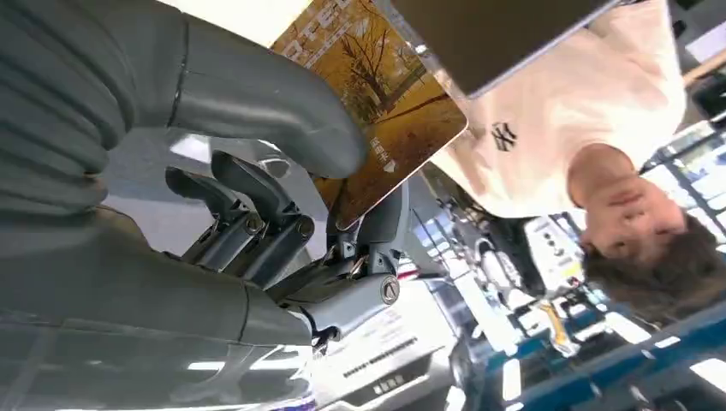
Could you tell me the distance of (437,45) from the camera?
0.850 feet

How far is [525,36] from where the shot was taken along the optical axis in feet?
0.75

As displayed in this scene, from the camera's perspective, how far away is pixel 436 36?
26.2 cm

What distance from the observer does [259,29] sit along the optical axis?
43.1cm

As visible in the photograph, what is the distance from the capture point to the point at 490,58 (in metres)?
0.24

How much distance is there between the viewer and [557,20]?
224 mm

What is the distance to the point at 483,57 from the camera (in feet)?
0.78
